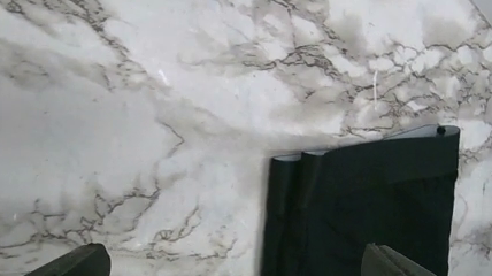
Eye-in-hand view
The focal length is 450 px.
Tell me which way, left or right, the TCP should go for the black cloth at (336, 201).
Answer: right
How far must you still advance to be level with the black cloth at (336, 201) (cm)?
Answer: 9.2
